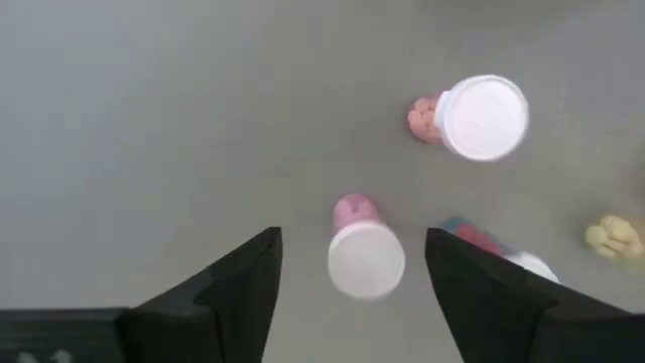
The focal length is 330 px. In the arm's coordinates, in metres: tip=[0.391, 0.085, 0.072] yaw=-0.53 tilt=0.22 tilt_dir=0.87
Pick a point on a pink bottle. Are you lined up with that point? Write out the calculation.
Pink bottle: at (364, 251)
Spot straight below the gripper: (354, 239)
Gap right in the picture ≈ 0.003 m
Gap up in the picture ≈ -0.004 m
Picture right, in the arm's axes = (cos(yaw), sin(yaw)) = (cos(-0.53), sin(-0.53)) = (0.863, -0.506)
Picture up, in the arm's axes = (-sin(yaw), cos(yaw)) = (0.506, 0.863)
Move = gap right × picture right + gap up × picture up = 0.003 × (0.863, -0.506) + (-0.004) × (0.506, 0.863) = (0.001, -0.005) m
Goal = tip + move = (0.391, 0.085) + (0.001, -0.005) = (0.392, 0.080) m
Length of the move = √(0.001² + (-0.005)²) = 0.005 m
Lined up (within 0.02 m)? 0.005 < 0.02, so yes
